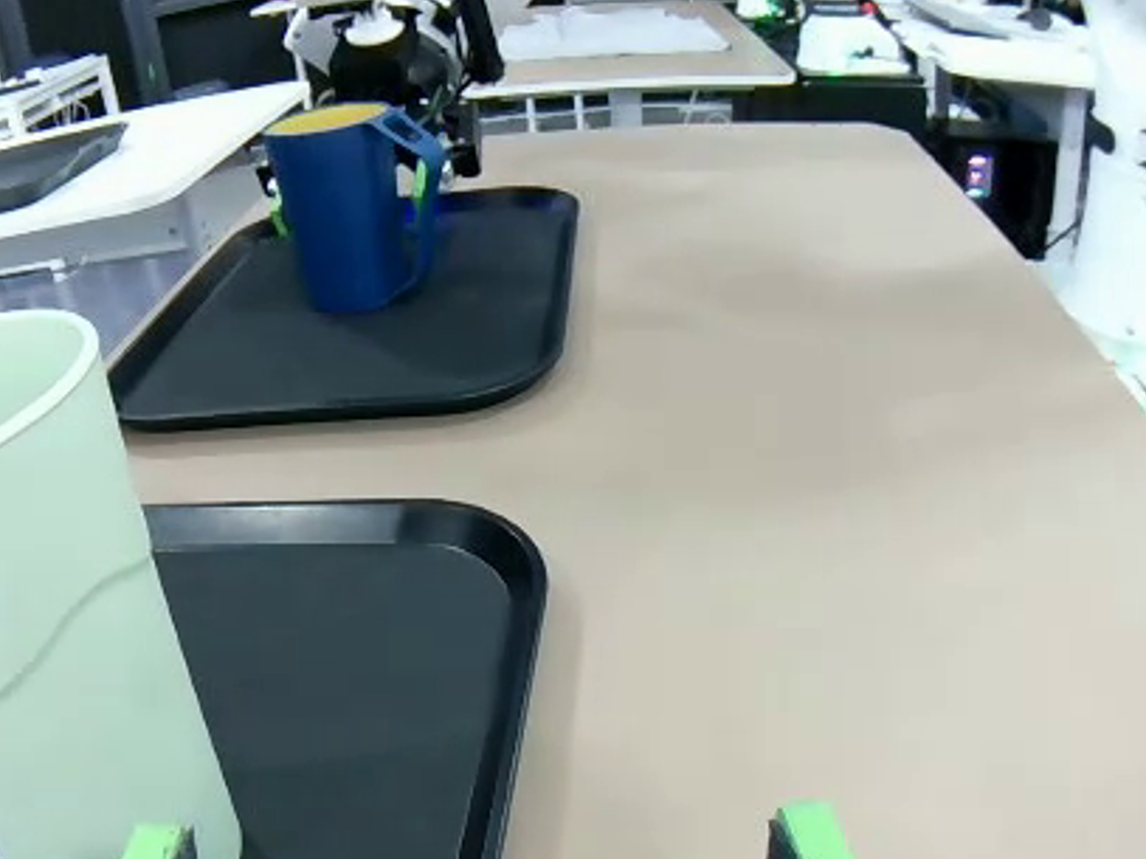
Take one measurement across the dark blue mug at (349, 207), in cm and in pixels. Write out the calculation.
Actual size ≈ 9.6 cm
Edges: (282, 222), (436, 190)
Apparent size = √((436 - 282)² + (222 - 190)²) = 157 px
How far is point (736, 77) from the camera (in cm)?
162.9
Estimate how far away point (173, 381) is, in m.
0.559
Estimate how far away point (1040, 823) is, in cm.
26.2
